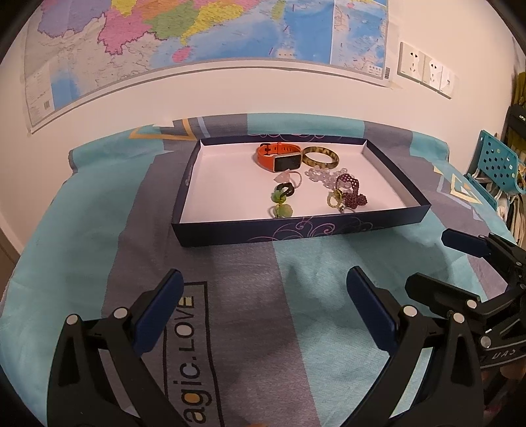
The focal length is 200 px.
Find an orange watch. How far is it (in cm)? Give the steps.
Position in the image: (274, 156)
Endpoints: (257, 158), (301, 156)
Size in pixels = √((301 − 257)² + (158 − 156)²) = 44 px
True size ≈ 6.2 cm
Distance = focal length × true size ÷ size in pixels = 200 × 6.2 ÷ 44 = 28.2 cm
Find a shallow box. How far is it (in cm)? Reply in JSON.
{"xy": [223, 203], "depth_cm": 22.7}
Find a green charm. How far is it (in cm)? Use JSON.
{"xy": [282, 211], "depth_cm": 20.9}
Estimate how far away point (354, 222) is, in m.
0.19
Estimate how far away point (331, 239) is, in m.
0.20
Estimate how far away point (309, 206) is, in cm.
22.9
